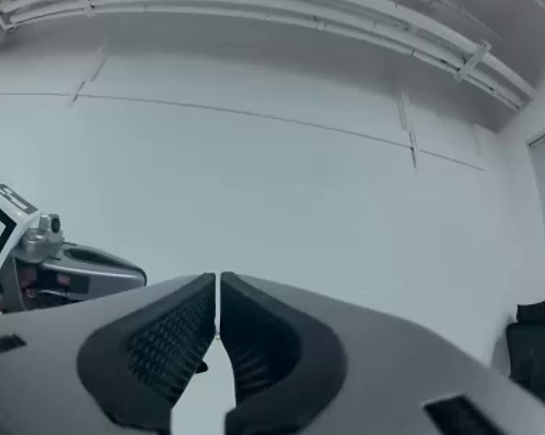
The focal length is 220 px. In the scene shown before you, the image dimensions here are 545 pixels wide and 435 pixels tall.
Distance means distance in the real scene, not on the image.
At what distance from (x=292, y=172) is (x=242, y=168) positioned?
0.887 ft

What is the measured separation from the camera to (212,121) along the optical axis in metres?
1.112

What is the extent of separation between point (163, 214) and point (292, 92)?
1.079 metres

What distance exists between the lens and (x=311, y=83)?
4.244 ft

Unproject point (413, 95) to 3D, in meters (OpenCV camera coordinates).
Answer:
(1.160, -0.884, 1.454)

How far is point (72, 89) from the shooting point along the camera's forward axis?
3.092 ft

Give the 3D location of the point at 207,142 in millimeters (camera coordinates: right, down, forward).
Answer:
(-345, -404, 1088)

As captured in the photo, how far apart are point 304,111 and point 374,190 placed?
622 millimetres

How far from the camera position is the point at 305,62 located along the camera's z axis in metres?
1.325

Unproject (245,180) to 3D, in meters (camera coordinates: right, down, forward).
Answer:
(-0.137, -0.190, 1.098)

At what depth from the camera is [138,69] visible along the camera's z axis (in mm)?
1071

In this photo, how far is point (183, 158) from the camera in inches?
41.31

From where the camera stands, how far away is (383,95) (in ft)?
4.604

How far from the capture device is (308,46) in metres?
1.364

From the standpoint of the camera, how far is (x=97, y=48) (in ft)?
3.341

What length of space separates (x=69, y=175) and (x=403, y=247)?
1.965 meters

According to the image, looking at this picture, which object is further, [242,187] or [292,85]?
[292,85]

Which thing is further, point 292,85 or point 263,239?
point 292,85

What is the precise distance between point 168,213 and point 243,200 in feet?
1.258

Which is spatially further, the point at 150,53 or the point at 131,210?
the point at 150,53

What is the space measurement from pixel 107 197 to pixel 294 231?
3.279 ft
